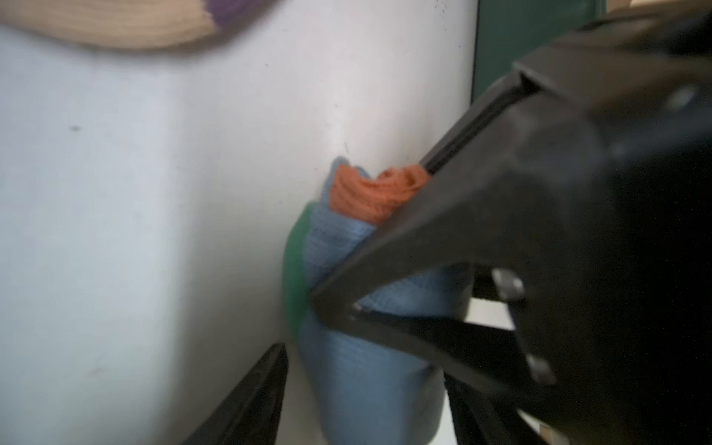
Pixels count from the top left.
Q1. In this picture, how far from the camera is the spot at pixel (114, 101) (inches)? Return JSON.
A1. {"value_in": 2.5}

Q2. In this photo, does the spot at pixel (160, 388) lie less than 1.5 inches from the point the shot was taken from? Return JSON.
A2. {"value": false}

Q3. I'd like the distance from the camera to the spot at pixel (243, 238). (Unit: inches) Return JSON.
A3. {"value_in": 3.4}

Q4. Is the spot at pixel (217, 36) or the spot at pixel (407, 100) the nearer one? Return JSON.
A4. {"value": "spot at pixel (217, 36)"}

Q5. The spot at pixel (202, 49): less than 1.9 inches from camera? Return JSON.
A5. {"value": false}

